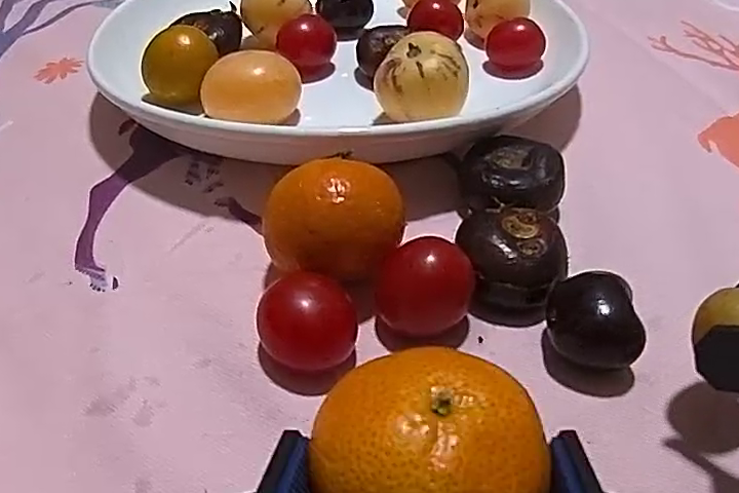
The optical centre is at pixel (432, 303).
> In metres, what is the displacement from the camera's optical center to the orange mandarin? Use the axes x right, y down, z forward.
(0.000, 0.029, 0.102)
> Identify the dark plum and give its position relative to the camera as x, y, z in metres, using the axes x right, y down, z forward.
(0.049, 0.008, 0.177)
